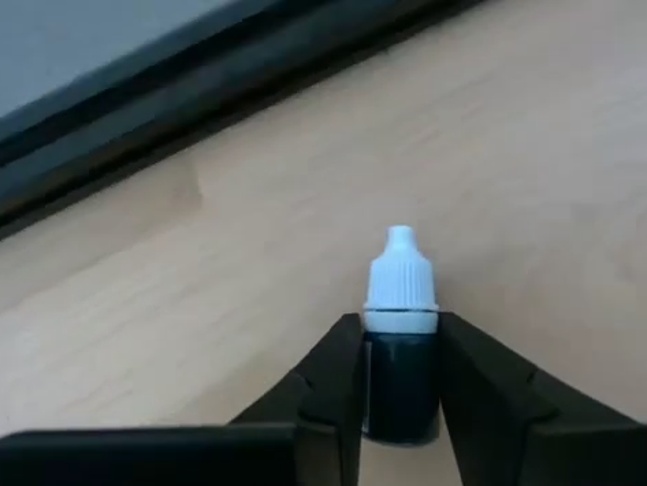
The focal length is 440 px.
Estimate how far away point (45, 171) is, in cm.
11.2
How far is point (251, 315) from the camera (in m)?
0.12
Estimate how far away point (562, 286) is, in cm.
10.9
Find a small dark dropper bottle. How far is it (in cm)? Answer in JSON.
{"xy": [401, 308], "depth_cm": 9.8}
